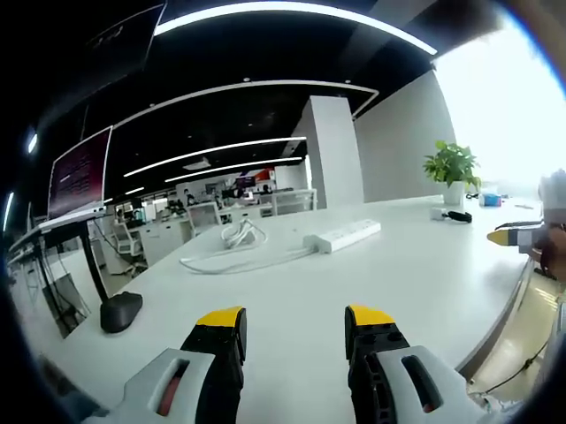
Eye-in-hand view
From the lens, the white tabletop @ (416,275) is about 0.22 m away.
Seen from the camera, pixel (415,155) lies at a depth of 2.21 m.
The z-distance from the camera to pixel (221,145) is 4.31 m.
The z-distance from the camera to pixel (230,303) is 0.23 m.
